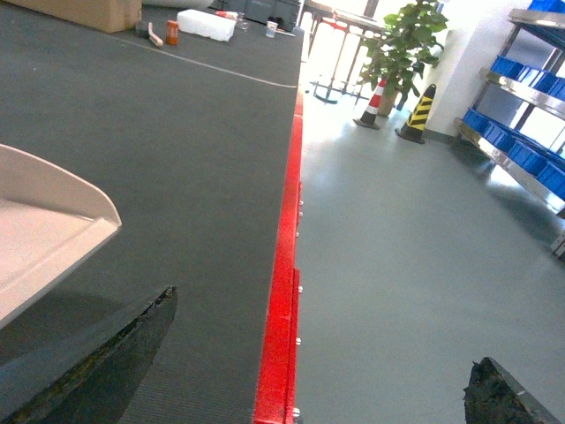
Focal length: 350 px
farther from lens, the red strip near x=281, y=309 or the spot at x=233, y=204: spot at x=233, y=204
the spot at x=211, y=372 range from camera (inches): 13.9
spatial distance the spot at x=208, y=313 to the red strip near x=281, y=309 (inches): 3.8
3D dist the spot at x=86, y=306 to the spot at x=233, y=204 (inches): 12.7
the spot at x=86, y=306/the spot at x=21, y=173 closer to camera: spot at x=21, y=173
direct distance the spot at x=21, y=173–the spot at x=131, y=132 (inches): 19.6
